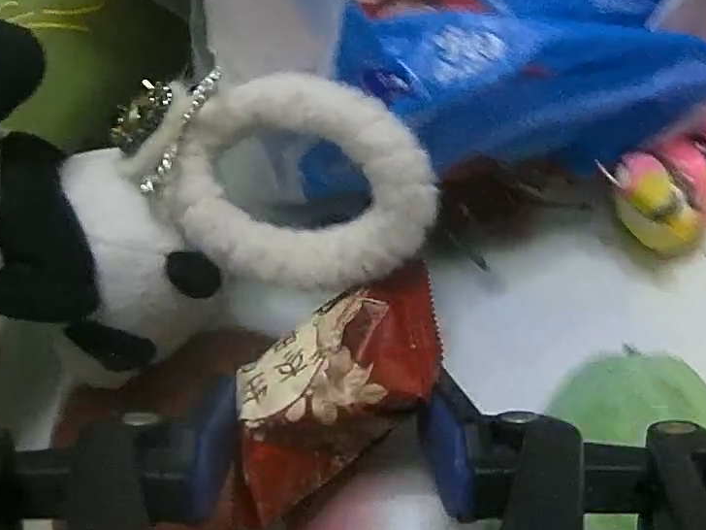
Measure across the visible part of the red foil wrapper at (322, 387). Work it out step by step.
Physical span ≈ 2.8 cm
Edge pixels: (285, 338), (369, 448)
Apparent span = √((369 − 285)² + (448 − 338)²) = 138 px
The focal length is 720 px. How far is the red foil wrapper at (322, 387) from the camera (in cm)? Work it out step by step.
Depth = focal length × physical span ÷ apparent span = 720 × 2.8 ÷ 138 = 14.6 cm
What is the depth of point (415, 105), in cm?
15.9
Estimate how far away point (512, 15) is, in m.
0.18
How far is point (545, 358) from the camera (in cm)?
18.3
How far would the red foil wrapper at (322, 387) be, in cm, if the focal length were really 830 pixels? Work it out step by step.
Depth = focal length × physical span ÷ apparent span = 830 × 2.8 ÷ 138 = 16.8 cm
